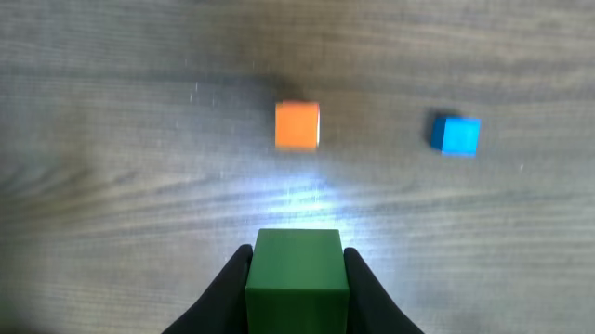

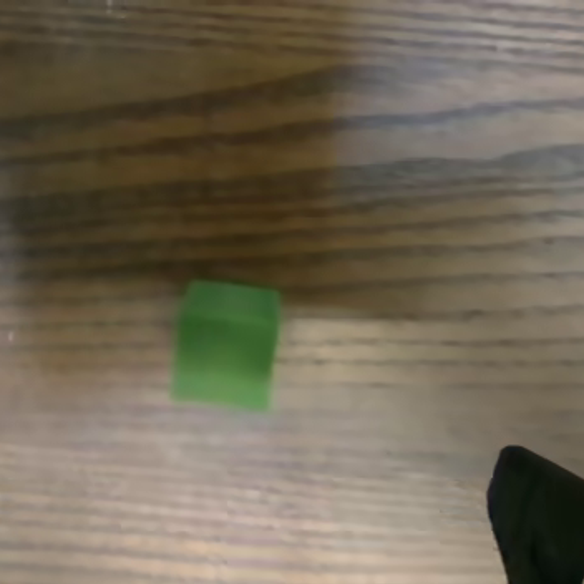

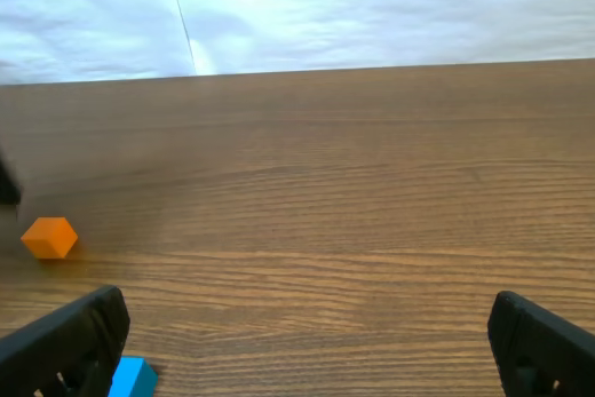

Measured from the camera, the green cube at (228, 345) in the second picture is 5.5 in away.
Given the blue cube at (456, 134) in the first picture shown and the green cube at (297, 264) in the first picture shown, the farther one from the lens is the blue cube.
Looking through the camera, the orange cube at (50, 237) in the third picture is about 12.7 in away.
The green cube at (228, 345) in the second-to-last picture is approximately 1.0 in in width.
